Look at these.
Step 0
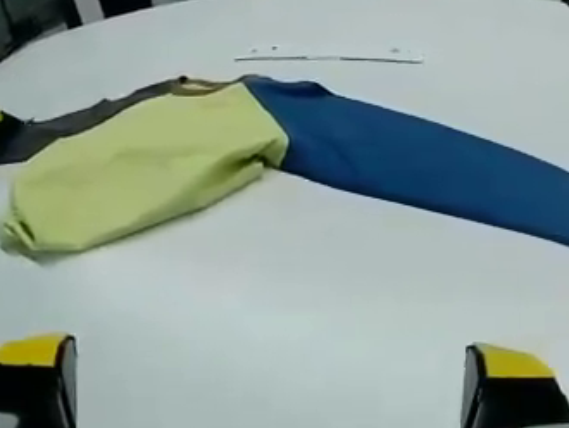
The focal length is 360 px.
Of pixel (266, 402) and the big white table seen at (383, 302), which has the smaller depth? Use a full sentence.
In this photo, of pixel (266, 402) and the big white table seen at (383, 302), the one closer to the camera is pixel (266, 402).
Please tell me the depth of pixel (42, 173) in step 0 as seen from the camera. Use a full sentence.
Pixel (42, 173) in step 0 lies at roughly 312 mm from the camera.
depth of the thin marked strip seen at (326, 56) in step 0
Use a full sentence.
In camera coordinates, the thin marked strip seen at (326, 56) in step 0 has a depth of 501 mm.
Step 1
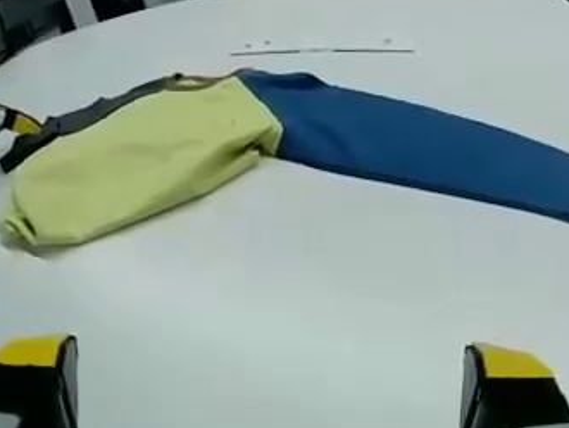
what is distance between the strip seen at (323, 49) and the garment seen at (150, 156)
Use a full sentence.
The vector from the strip seen at (323, 49) to the garment seen at (150, 156) has a length of 316 mm.
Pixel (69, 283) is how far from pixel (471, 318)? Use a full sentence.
Between pixel (471, 318) and pixel (69, 283), the distance is 295 mm.
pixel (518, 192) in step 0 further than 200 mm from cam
yep
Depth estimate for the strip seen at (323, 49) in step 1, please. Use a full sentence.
Along the camera's viewing axis, the strip seen at (323, 49) in step 1 is 503 mm out.
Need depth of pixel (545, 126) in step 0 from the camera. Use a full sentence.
From the lens, pixel (545, 126) in step 0 is about 314 mm away.
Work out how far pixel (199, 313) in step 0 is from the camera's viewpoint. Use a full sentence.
Pixel (199, 313) in step 0 is at a depth of 233 mm.
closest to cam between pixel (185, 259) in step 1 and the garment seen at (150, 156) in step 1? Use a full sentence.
Looking at pixel (185, 259) in step 1 and the garment seen at (150, 156) in step 1, what sits nearer the lens is pixel (185, 259) in step 1.
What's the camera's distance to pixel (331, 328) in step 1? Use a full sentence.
Measured from the camera, pixel (331, 328) in step 1 is 207 mm away.
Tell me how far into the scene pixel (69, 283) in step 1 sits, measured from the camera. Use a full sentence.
Relative to the camera, pixel (69, 283) in step 1 sits at a depth of 263 mm.
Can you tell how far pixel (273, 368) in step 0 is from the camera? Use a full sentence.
Measured from the camera, pixel (273, 368) in step 0 is 201 mm away.
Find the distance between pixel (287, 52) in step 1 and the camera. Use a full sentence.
Measured from the camera, pixel (287, 52) in step 1 is 518 mm away.
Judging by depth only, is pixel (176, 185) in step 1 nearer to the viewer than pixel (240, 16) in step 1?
yep
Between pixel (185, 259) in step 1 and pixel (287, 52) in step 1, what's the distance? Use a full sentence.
The straight-line distance between pixel (185, 259) in step 1 and pixel (287, 52) in step 1 is 387 mm.
